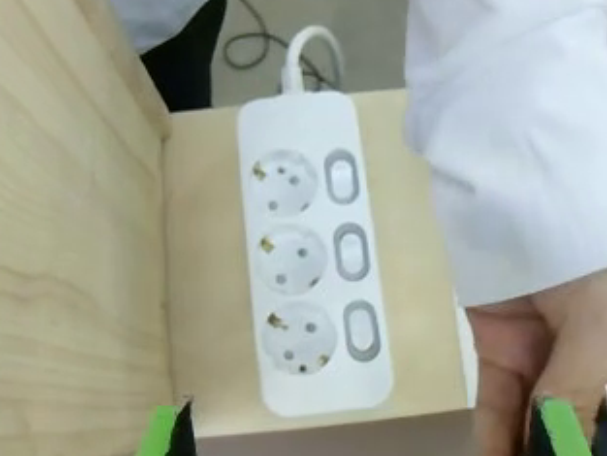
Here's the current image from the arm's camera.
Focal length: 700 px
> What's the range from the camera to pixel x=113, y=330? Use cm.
29.4 cm
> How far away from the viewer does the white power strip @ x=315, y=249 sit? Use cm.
36.7 cm
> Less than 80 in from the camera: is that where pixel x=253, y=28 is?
yes
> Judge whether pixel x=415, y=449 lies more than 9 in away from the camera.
yes
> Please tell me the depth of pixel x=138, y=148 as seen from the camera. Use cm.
36.3 cm
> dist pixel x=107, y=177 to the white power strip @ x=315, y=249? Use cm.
11.7 cm
